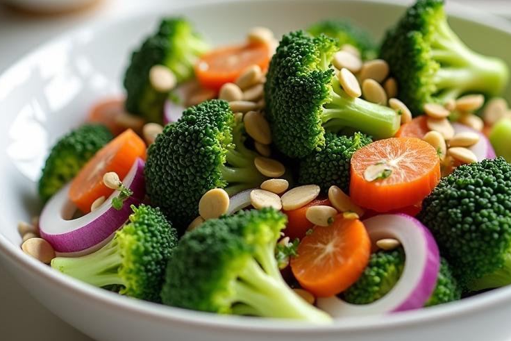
gripper aperture needed for the sliced carrot seen at <394, 173> (cm)? A rough figure will do.
-> 3cm
Across, is the red onion slice seen at <410, 276> bigger than 1cm?
Options: No | Yes
-> Yes
What is the real-world size of the green vegetable seen at <235, 269> at its longest?
Options: 8cm | 5cm | 3cm
-> 5cm
